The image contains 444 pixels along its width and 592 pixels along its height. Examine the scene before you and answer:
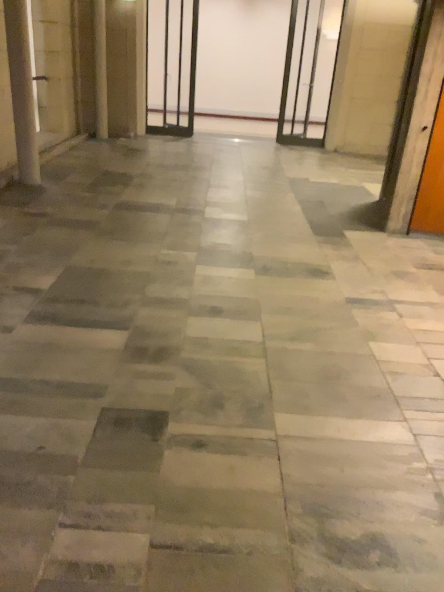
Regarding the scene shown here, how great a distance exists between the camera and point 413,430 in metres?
2.13

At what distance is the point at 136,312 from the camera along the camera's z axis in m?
2.92

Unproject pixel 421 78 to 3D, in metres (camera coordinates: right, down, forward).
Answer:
(1.72, -1.82, 4.27)

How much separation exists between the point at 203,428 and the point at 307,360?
772 millimetres

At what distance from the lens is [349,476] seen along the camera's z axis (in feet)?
6.14

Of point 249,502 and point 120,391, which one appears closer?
point 249,502

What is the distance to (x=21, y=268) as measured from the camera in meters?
3.37

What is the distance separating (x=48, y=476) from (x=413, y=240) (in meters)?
3.84

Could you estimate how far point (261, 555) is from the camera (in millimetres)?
1558

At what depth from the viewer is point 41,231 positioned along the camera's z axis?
406 centimetres

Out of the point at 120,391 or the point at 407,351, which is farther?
the point at 407,351

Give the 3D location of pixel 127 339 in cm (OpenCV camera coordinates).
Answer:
(-50, 27, 263)

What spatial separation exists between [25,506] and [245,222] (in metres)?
3.44

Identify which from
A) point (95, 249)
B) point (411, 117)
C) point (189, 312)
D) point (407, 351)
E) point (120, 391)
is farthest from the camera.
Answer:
point (411, 117)

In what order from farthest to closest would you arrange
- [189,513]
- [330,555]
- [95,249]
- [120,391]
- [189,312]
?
[95,249]
[189,312]
[120,391]
[189,513]
[330,555]

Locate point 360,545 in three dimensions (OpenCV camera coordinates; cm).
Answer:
(45, 83, 161)

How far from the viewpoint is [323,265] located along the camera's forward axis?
12.6ft

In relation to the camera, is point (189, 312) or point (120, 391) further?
point (189, 312)

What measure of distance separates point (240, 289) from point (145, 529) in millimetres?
1929

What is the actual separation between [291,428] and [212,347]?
0.69m

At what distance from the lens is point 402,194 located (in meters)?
4.63

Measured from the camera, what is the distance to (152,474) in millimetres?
1812

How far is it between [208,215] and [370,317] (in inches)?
85.3
